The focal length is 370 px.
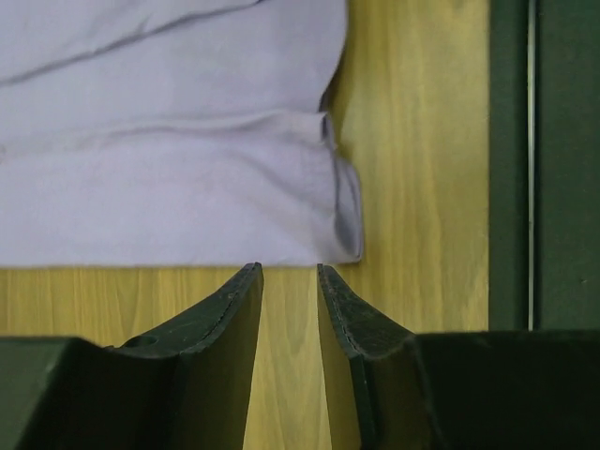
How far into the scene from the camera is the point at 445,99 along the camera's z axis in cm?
19.5

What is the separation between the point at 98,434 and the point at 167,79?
0.26 m

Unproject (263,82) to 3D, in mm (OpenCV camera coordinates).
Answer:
(-24, -92, 228)

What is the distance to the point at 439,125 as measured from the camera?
7.72 inches

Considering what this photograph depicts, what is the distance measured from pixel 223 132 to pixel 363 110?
91 mm

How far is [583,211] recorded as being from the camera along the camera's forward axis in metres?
0.17

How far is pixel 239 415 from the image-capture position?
9.6 centimetres

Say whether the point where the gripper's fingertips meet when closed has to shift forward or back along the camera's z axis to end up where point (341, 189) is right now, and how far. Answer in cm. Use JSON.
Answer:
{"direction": "forward", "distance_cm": 5.9}

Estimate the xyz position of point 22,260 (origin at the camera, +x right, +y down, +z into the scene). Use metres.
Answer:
(-0.234, 0.025, 0.302)

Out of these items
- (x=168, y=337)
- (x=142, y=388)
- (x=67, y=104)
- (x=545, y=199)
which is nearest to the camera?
(x=142, y=388)

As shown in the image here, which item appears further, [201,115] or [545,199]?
[201,115]

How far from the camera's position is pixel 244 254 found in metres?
0.24

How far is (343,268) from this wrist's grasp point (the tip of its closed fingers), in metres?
0.07

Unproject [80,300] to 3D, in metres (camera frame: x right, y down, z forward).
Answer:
(-0.174, 0.055, 0.285)

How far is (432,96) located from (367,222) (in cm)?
7.7

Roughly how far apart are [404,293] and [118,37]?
264 millimetres

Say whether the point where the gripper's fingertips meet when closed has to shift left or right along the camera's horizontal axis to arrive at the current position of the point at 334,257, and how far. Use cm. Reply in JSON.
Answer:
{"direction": "right", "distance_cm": 2.4}

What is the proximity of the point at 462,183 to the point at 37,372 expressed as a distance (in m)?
0.20

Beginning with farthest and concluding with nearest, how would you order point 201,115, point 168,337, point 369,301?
point 201,115 → point 369,301 → point 168,337

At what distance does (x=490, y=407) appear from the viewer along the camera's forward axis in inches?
1.16

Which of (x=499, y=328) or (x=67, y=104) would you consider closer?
(x=499, y=328)

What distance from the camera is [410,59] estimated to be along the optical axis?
0.654 ft

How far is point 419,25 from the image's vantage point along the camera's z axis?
19.7 centimetres

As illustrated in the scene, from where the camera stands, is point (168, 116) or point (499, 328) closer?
point (499, 328)

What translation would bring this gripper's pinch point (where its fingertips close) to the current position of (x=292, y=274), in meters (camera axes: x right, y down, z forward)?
(0.000, 0.011, 0.077)

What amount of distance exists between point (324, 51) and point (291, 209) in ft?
0.31

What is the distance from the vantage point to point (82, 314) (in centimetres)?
28.5
